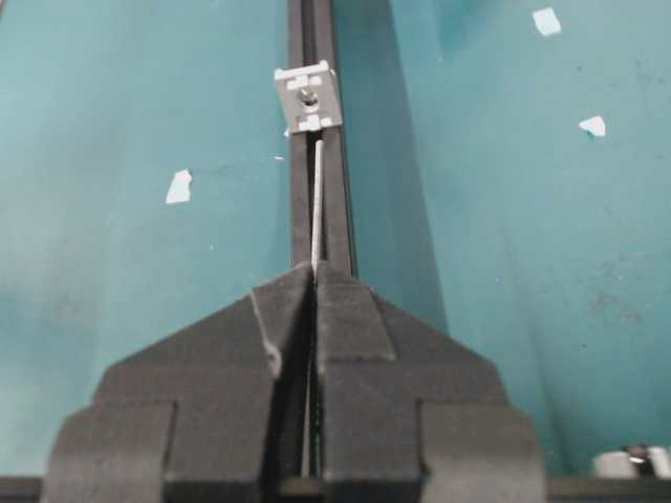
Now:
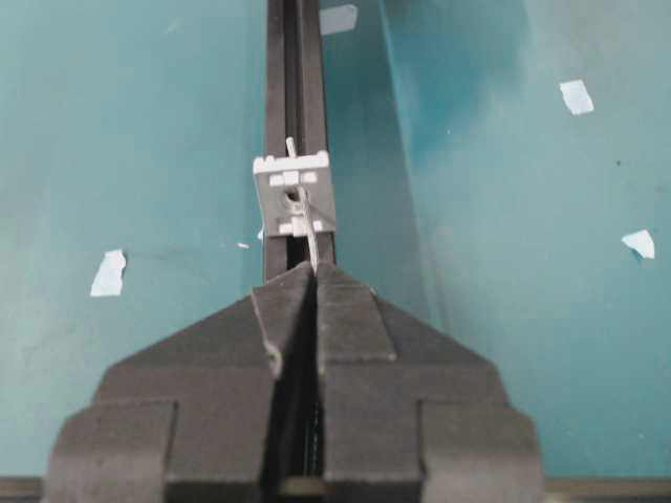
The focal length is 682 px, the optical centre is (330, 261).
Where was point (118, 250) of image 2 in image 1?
[185, 170]
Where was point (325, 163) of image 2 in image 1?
[326, 68]
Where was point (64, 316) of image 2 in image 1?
[148, 219]
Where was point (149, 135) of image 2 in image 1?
[202, 86]
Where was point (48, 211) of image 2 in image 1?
[130, 148]
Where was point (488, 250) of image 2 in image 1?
[470, 143]
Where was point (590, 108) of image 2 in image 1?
[558, 29]
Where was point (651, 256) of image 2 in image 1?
[603, 134]
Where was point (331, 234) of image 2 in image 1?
[339, 127]
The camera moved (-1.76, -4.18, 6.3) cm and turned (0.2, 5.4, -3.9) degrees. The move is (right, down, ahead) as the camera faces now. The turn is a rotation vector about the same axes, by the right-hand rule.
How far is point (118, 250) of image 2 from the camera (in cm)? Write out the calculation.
In image 1: (185, 170)
Lens distortion: small
Without the rotation = (185, 170) rotated by (-0.2, -5.4, 3.9) degrees = (123, 158)
Shift in y = 158 - 250 = -92 px
Pixels from centre = 158 - 261 = -103 px
Depth = (focal length * move down - pixels from centre * move ahead) / shift = (682 * (-4.18) - (-103) * 6.3) / (-92) = (-2850.76 - (-648.9)) / (-92) = -2201.86 / (-92) = 23.9 cm
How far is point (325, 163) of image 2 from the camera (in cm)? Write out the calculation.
In image 1: (326, 68)
Lens distortion: small
Without the rotation = (326, 68) rotated by (-0.2, -5.4, 3.9) degrees = (275, 68)
Shift in y = 68 - 163 = -95 px
Pixels from centre = 68 - 261 = -193 px
Depth = (focal length * move down - pixels from centre * move ahead) / shift = (682 * (-4.18) - (-193) * 6.3) / (-95) = (-2850.76 - (-1215.9)) / (-95) = -1634.86 / (-95) = 17.2 cm
